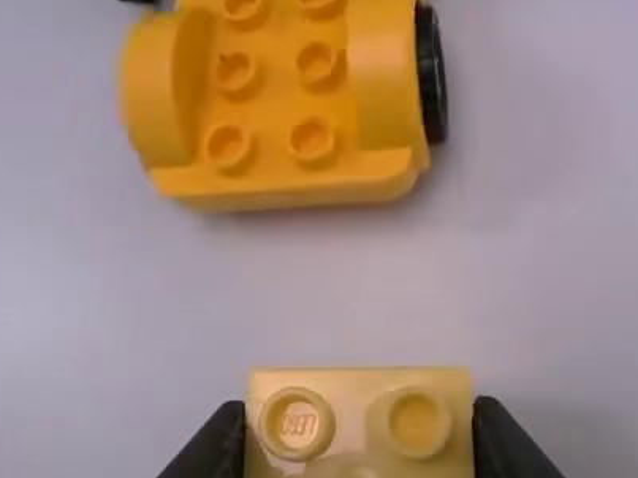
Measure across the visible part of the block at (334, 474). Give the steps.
Actual span: about 3.1 cm
Edge pixels: (244, 474), (475, 474)
Span in the image = 475 - 244 = 231 px
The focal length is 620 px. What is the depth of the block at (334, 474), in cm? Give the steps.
Distance = focal length * actual span / span in the image = 620 * 3.1 / 231 = 8.3 cm
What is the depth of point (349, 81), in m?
0.10
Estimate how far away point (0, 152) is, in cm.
15.6
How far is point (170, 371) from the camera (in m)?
0.12
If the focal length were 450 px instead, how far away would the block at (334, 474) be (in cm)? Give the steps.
Distance = focal length * actual span / span in the image = 450 * 3.1 / 231 = 6.0 cm
